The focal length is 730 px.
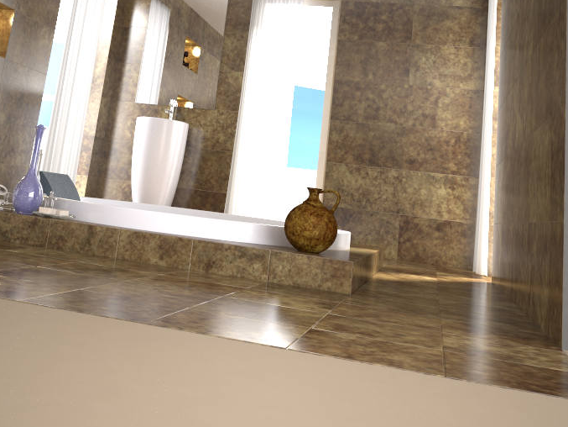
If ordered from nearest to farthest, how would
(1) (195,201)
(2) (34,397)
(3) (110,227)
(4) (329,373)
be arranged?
(2) (34,397) < (4) (329,373) < (3) (110,227) < (1) (195,201)

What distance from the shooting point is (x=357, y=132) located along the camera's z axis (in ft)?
20.4

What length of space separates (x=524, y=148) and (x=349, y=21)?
3.28 metres

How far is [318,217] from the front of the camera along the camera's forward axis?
317 cm

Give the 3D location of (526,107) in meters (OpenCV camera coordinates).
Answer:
(1.08, -0.47, 3.29)

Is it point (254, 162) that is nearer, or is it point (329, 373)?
point (329, 373)

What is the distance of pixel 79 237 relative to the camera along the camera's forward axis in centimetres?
325

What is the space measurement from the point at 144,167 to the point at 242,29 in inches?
59.8

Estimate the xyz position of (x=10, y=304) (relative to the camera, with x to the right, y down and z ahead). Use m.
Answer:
(-0.64, 0.21, 1.78)

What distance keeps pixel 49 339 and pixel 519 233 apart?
2451 millimetres

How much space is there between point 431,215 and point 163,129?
2307 mm

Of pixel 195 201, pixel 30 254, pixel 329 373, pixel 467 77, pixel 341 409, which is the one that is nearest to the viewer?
pixel 341 409

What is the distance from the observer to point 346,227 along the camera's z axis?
6245mm

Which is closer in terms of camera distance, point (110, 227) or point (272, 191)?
point (110, 227)

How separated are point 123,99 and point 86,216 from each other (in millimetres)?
3438

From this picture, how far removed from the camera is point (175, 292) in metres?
2.37

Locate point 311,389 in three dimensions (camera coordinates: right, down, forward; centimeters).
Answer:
(5, 29, 137)

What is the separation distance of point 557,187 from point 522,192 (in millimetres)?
968

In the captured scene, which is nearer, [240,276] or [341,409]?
[341,409]

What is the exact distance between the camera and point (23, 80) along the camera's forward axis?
17.0 feet

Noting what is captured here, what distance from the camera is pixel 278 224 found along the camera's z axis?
16.0ft

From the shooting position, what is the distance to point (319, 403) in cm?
129

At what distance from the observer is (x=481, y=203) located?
5190 millimetres
